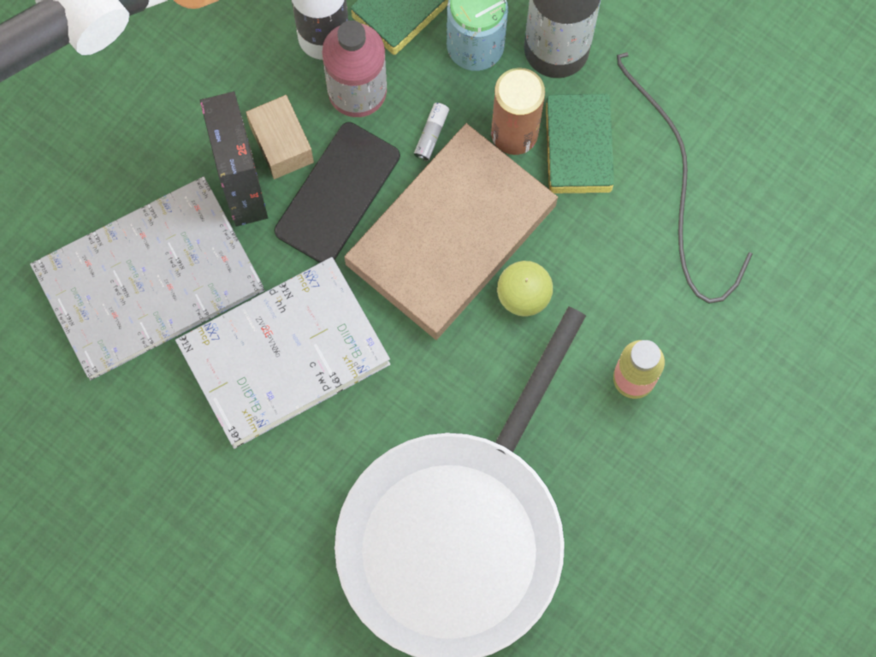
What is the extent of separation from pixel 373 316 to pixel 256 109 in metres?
0.27

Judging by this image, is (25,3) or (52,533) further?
(25,3)

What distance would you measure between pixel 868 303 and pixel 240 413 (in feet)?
2.31

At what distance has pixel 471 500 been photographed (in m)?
1.94

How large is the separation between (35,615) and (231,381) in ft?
1.06

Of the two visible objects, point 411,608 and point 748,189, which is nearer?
point 411,608

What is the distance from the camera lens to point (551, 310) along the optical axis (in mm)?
2000

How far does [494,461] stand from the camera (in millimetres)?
1931

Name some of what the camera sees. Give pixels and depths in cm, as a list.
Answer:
- bottle (638, 369): 188.3 cm
- book (147, 278): 199.1 cm

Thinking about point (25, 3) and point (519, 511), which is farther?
point (25, 3)

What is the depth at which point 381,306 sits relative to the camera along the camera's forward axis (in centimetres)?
200.0

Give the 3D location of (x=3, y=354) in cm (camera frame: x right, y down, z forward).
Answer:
(-47.8, 2.9, 198.5)

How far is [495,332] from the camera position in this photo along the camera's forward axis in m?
1.99

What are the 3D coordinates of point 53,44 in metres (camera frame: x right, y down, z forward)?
(-0.349, -0.258, 1.637)

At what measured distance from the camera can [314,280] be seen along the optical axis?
77.98 inches

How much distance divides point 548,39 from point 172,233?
46.8cm

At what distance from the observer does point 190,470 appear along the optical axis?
1953mm

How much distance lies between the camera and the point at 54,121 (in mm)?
2054
